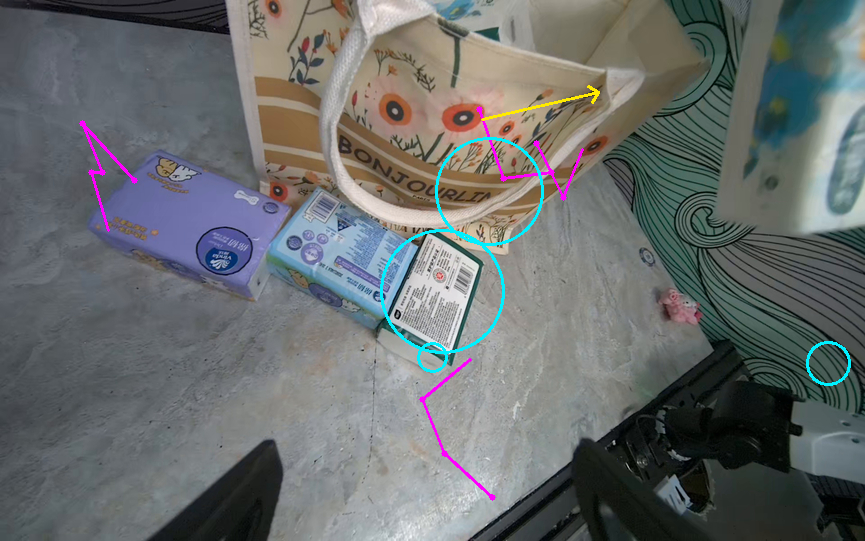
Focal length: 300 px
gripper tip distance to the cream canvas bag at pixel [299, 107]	0.272 meters.
